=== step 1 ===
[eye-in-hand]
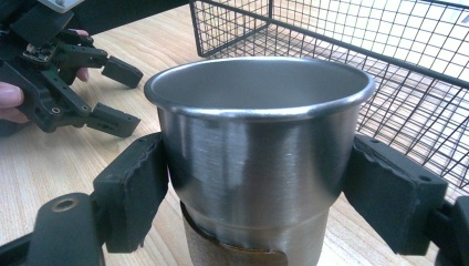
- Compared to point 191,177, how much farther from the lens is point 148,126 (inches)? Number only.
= 6.9
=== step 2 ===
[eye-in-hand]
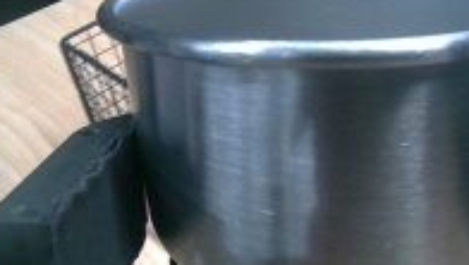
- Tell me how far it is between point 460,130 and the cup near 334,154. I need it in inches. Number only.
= 0.6
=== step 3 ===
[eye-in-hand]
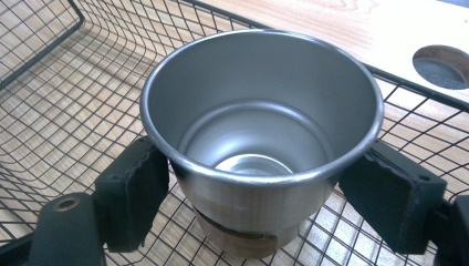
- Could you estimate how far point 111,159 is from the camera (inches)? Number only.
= 7.2
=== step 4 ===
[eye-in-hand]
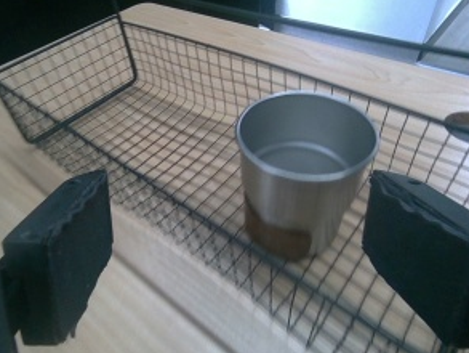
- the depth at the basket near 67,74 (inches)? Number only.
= 17.2
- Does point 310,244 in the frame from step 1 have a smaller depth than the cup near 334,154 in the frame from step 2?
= nope
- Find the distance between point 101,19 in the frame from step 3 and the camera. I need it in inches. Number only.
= 10.4
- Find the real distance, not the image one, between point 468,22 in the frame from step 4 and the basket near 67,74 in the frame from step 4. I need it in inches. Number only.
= 82.2
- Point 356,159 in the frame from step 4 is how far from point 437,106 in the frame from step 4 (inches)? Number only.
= 7.3
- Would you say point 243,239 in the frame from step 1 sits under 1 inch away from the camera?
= nope
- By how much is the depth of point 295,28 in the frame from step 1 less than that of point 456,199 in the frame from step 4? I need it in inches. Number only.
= 3.2
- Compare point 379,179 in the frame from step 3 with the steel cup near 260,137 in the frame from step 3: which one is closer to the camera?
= point 379,179 in the frame from step 3
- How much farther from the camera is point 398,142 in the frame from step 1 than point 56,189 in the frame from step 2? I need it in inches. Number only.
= 5.3
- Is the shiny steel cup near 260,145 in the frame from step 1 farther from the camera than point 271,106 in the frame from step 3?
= nope
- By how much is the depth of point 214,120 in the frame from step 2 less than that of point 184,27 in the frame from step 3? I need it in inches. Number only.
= 7.1
